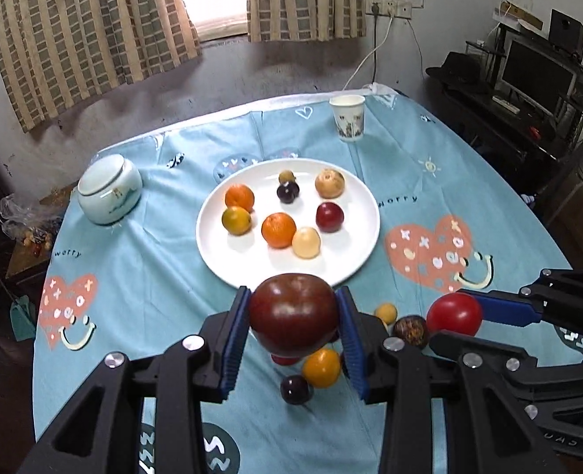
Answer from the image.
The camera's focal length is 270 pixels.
From where the picture was taken, point (350, 249) is about 35.1 cm away.
Comparing point (445, 217) with point (424, 383), the object at greater depth is point (445, 217).
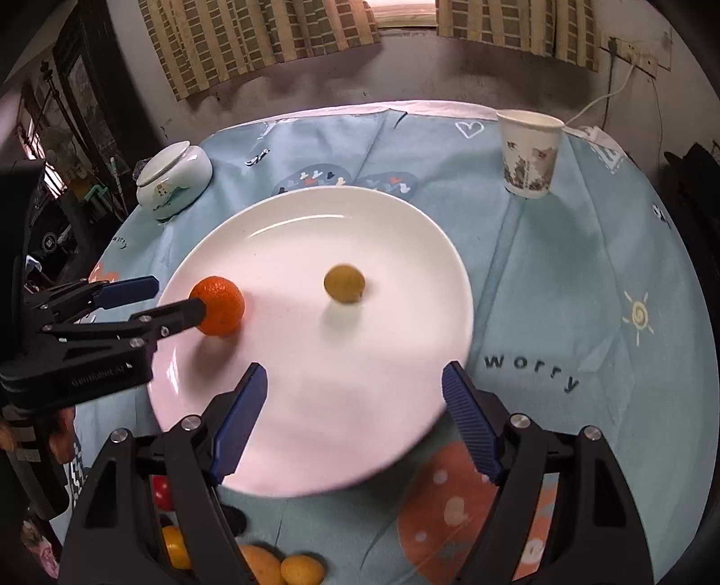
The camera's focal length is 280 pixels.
From where the picture was taken, the plate at (315, 216) is about 25.0 cm away.
Comparing point (546, 316) with point (186, 248), the object at greater depth is point (186, 248).
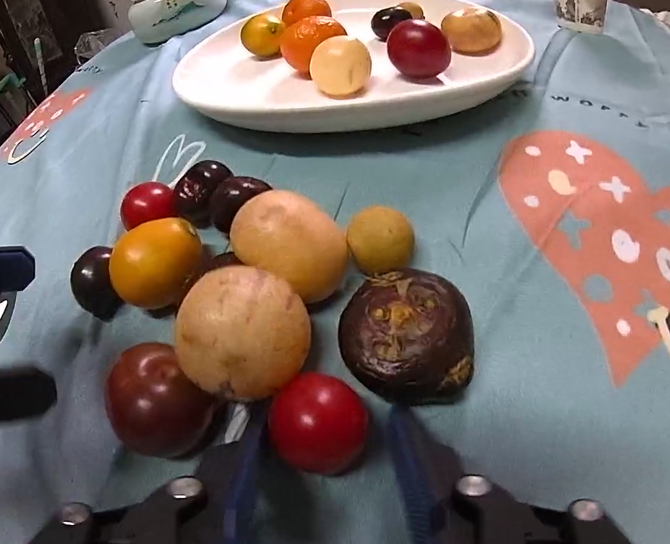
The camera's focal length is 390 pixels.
From where the picture was taken, the large tan fruit at (244, 333) is about 10.0 cm away.
Comparing point (432, 514) with the wrinkled dark fruit at (406, 339), the object at greater depth is the wrinkled dark fruit at (406, 339).
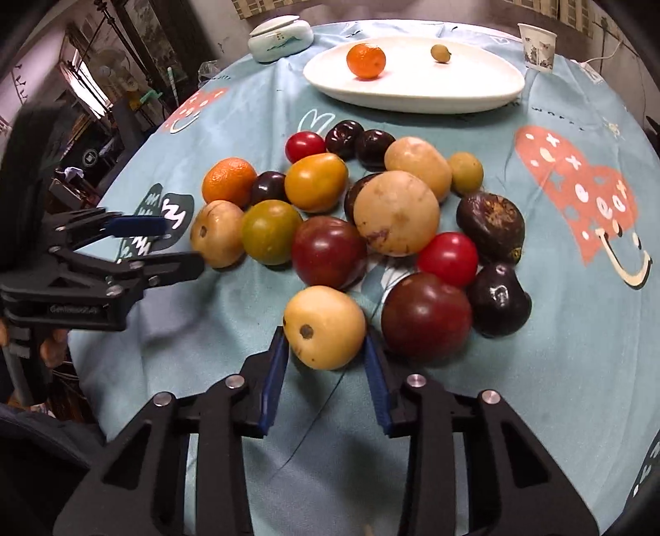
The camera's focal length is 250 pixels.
From where the picture was taken, the pale yellow fruit at (324, 327) is about 10.0 cm away.
Comparing point (134, 289) with point (467, 74), the object at greater depth is point (467, 74).
